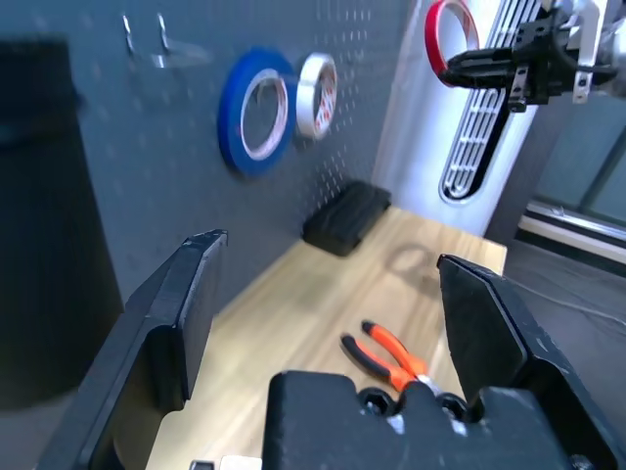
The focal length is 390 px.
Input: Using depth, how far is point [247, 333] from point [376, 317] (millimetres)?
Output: Approximately 163 millimetres.
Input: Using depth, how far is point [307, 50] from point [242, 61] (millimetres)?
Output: Approximately 128 millimetres.
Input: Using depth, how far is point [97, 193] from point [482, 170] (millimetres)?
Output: Approximately 986 millimetres.
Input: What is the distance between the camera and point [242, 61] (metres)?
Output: Approximately 0.330 metres.
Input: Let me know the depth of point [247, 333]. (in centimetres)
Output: Approximately 45.0 centimetres.
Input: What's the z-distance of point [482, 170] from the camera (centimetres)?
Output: Approximately 102.1 centimetres.
